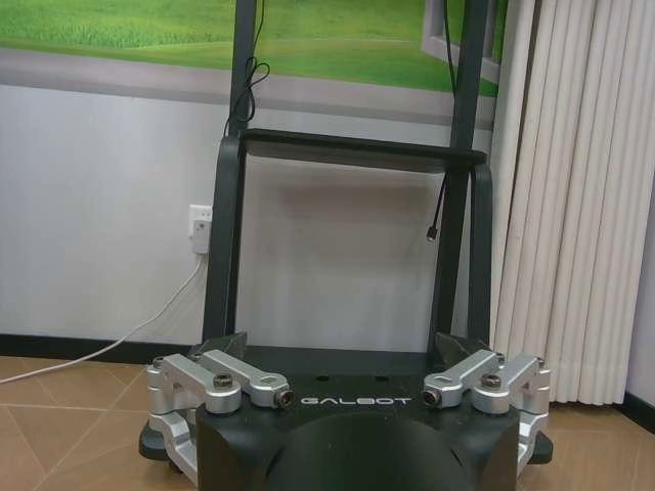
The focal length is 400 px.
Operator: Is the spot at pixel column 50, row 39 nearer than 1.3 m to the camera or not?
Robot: yes
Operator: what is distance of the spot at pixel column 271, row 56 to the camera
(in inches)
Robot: 38.9 in
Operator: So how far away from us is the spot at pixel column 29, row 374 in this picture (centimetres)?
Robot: 93.7 cm
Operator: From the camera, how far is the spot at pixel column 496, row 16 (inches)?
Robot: 39.6 in
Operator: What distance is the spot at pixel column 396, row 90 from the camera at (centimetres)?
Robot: 101.5 cm
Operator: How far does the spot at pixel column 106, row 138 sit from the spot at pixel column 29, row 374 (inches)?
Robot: 23.4 in
